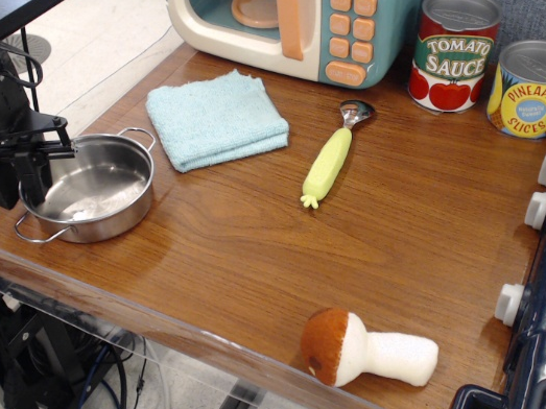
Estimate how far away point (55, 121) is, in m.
0.442
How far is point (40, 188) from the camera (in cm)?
46.5
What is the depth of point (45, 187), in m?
0.484
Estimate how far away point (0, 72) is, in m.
0.431
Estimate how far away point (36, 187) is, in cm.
46.4
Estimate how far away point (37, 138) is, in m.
0.456
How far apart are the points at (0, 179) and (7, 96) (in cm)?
6.7
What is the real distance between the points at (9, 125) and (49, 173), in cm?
5.4
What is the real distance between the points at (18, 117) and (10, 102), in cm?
1.2
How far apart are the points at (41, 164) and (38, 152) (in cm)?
1.0
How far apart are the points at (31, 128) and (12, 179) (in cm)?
6.8
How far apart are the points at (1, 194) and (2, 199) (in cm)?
0.4
